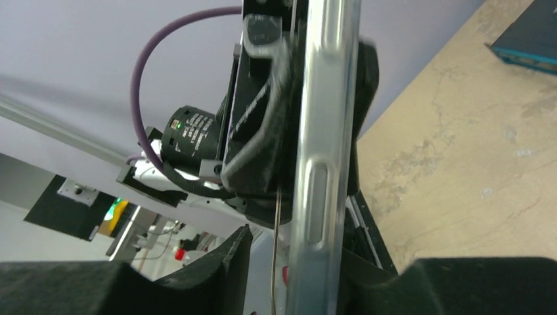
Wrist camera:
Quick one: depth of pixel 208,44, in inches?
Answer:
24 in
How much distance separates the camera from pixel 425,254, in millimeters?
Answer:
435 mm
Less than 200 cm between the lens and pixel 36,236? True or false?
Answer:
false
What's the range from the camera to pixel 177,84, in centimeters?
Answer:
66 cm
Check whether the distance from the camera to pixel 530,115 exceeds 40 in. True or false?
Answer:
false
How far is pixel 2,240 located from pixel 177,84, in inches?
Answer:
118 in
